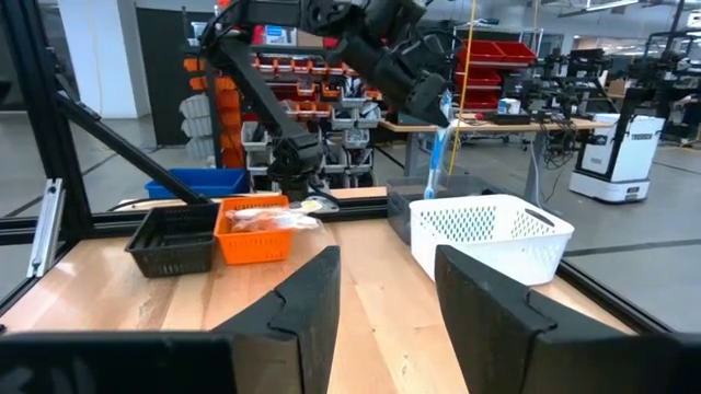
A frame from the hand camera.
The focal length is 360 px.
Which one is deeper in the image, point [282, 132] or point [416, 292]?
Answer: point [282, 132]
Which one is deeper in the image, point [161, 135] or point [206, 97]?
Answer: point [161, 135]
Which one is deeper in the image, point [562, 189] or point [150, 298]?
Answer: point [562, 189]
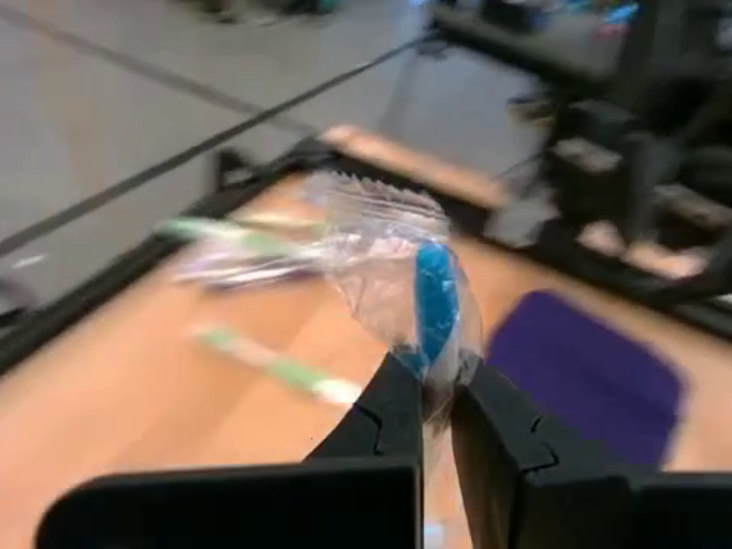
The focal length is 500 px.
Which one is deeper in the image, point [43, 322] or point [75, 276]?
Answer: point [75, 276]
Which one is deeper in the image, point [378, 403] or point [112, 122]?
Answer: point [112, 122]
Which one is deeper in the image, point [40, 98] or point [487, 127]?
Answer: point [487, 127]
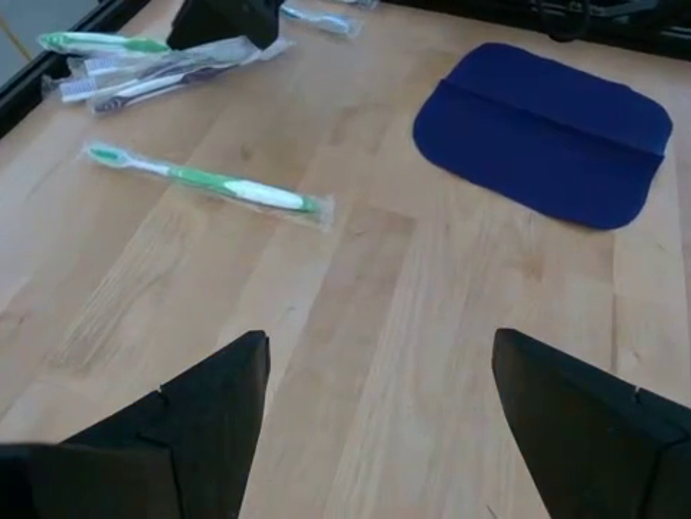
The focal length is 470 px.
Which one is deeper in the image, point [408, 496] or point [114, 87]?
Answer: point [114, 87]
Which one is deeper in the image, point [380, 391] or point [320, 144]?
Answer: point [320, 144]
Which one is deeper in the image, point [652, 346] or point [504, 176]?
Answer: point [504, 176]
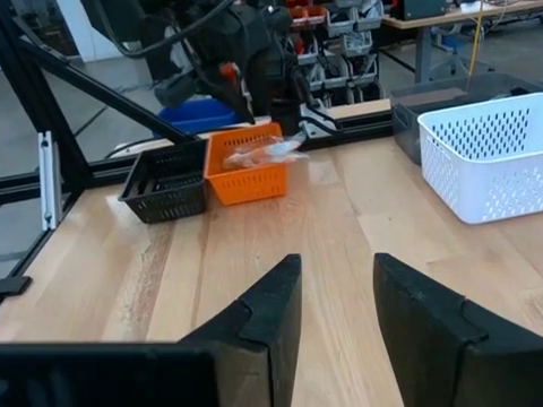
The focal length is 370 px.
Which one is deeper in the image, point [229, 78] or point [355, 60]?
Answer: point [355, 60]
Which one is deeper in the image, point [117, 154] or point [421, 154]?
Answer: point [117, 154]
Which one is deeper in the image, point [513, 100] or point [148, 101]?
Answer: point [148, 101]
